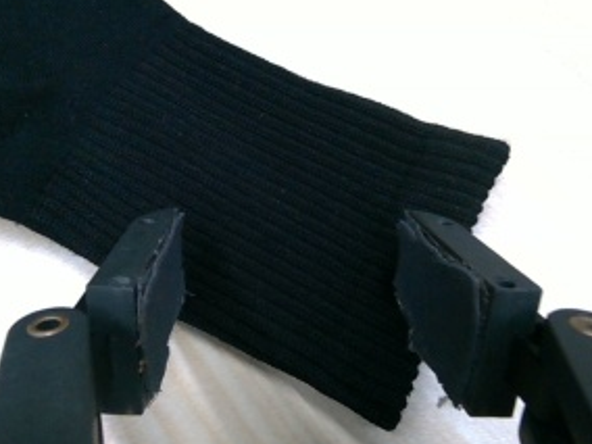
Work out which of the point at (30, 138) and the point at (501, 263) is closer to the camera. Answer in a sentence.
It's the point at (501, 263).
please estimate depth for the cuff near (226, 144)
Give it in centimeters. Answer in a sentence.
It's about 11.5 centimetres away.
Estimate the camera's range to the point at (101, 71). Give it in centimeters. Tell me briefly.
Somewhere near 11.8 centimetres.
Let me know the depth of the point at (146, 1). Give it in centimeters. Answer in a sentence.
The point at (146, 1) sits about 12.9 centimetres away.
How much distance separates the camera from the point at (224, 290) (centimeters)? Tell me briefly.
Maybe 9.6 centimetres.
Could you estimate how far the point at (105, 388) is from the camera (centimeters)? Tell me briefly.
6.5 centimetres from the camera.
